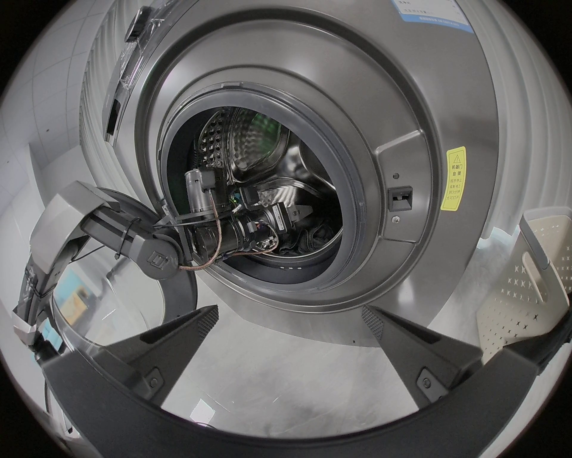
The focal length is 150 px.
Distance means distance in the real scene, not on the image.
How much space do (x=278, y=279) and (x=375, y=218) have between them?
0.708 ft

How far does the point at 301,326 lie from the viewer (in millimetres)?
369

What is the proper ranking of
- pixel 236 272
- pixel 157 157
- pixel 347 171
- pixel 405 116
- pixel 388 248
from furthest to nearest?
pixel 236 272, pixel 157 157, pixel 388 248, pixel 347 171, pixel 405 116

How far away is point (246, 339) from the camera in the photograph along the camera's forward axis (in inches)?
20.03

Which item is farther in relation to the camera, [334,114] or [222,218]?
[222,218]

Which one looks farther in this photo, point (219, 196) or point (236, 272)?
point (236, 272)

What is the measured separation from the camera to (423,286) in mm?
154

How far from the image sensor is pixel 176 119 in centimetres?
13.6

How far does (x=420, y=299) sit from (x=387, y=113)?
24.0 cm

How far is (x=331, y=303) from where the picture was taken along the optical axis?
247mm

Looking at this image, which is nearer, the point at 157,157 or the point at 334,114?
the point at 334,114

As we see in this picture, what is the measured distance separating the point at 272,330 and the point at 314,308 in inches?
13.53

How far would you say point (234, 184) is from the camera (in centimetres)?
52.5

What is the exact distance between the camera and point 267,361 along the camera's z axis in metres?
0.418

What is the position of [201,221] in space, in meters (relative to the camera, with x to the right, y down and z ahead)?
(-0.113, -0.009, 0.190)

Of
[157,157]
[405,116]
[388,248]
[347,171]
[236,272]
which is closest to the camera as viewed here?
[405,116]

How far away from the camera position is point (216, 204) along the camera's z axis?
0.201 meters

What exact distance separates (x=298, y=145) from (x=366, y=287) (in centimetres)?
35.9

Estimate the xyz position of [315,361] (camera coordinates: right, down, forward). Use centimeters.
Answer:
(8.9, 40.6, 37.8)

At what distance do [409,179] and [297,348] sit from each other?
1.803 feet

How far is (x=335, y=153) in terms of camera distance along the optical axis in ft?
0.379

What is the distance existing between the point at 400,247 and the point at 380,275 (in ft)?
0.169

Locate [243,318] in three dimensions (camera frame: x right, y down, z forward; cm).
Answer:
(-17.5, 36.3, 55.7)
